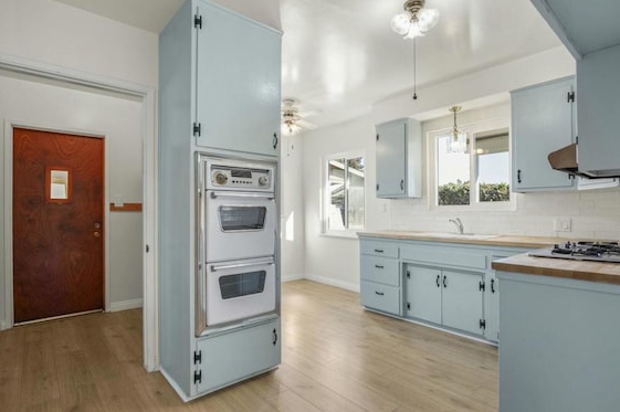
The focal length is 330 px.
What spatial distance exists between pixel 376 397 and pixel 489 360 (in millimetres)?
1138

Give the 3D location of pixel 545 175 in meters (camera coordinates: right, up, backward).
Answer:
(2.03, 0.27, -2.88)

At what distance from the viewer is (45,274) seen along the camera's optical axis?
361 cm

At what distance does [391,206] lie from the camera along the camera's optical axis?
449 cm

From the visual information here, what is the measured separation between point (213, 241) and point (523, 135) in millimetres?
2833

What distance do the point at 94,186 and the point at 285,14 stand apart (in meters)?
3.09

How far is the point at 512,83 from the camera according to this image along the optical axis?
316 cm

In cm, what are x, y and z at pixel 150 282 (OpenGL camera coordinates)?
(-122, -59, -250)

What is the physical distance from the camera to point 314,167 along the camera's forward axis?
5757 mm

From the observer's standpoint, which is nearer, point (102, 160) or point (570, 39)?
point (570, 39)

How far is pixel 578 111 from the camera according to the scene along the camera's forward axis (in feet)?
4.11

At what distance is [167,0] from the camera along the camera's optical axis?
2172 millimetres

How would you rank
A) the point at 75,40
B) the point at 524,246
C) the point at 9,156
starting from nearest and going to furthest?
the point at 75,40
the point at 524,246
the point at 9,156

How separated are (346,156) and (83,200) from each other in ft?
11.9

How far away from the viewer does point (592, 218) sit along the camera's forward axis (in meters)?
2.88

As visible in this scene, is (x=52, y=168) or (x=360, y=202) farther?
(x=360, y=202)

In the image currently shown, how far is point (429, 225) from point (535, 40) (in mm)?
2118

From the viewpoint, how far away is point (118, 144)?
4063 millimetres

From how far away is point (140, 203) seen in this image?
166 inches

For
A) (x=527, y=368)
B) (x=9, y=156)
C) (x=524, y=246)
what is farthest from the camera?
(x=9, y=156)

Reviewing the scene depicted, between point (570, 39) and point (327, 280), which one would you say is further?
point (327, 280)

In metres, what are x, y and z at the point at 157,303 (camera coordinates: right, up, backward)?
(-1.18, -0.75, -2.51)

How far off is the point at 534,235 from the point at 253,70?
9.78ft
